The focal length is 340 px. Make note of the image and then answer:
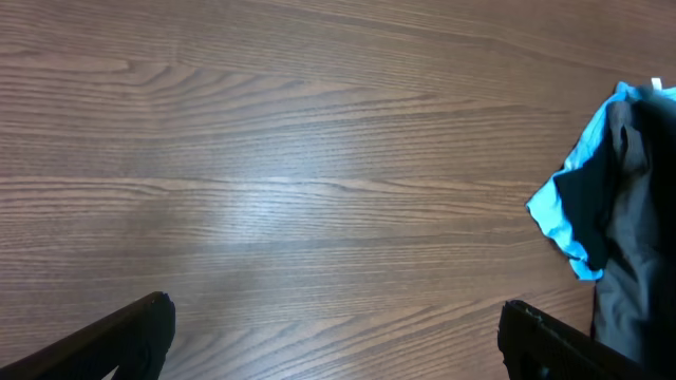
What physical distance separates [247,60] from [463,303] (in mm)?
411

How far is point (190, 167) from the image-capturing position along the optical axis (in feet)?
1.192

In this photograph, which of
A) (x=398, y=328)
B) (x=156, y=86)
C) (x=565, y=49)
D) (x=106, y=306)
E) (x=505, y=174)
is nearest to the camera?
(x=106, y=306)

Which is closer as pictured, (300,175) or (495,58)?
(300,175)

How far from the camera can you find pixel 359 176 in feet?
1.399

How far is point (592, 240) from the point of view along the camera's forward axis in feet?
1.734

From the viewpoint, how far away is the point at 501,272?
0.484 meters

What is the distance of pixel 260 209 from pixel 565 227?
0.459 meters

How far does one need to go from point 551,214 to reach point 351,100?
357 millimetres

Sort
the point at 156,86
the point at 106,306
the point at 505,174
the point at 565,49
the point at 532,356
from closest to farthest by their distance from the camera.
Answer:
the point at 532,356 < the point at 106,306 < the point at 156,86 < the point at 505,174 < the point at 565,49

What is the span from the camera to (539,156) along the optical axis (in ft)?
1.738

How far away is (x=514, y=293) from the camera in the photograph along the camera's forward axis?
489 millimetres

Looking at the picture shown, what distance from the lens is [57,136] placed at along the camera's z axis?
0.326 m

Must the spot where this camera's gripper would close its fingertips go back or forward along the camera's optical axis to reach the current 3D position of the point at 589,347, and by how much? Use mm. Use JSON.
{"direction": "back", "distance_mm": 29}

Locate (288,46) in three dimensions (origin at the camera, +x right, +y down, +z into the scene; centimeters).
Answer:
(-6.1, -17.3, 41.2)

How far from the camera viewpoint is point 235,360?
1.178 feet

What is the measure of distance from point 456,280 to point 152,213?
1.238 feet

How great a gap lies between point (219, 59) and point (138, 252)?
0.223 m

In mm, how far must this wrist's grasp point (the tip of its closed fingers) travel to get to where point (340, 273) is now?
318

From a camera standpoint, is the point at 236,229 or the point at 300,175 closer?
the point at 236,229

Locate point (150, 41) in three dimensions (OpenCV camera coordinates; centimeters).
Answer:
(-20.1, -15.9, 36.2)

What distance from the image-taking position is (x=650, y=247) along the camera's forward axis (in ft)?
1.715

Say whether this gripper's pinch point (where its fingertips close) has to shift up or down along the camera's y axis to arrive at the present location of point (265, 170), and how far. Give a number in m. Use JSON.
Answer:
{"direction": "up", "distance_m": 0.057}

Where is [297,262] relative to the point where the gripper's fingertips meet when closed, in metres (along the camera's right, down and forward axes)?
(-0.046, 0.048, 0.295)

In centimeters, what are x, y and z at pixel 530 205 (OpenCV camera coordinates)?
(28.7, 2.2, 51.1)

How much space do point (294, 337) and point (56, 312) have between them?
22.7 centimetres

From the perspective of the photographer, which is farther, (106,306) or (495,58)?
(495,58)
